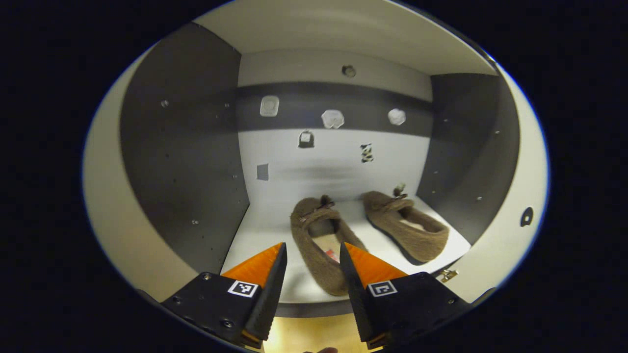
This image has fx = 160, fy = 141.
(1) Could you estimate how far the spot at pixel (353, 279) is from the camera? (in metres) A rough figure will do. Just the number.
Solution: 0.08
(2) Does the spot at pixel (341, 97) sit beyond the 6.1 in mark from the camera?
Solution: yes
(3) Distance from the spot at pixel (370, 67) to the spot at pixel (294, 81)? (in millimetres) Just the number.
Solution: 177
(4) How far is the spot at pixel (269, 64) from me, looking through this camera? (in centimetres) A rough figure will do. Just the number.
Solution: 24
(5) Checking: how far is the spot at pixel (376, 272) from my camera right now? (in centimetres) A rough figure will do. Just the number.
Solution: 8
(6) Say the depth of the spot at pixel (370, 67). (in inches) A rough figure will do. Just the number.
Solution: 10
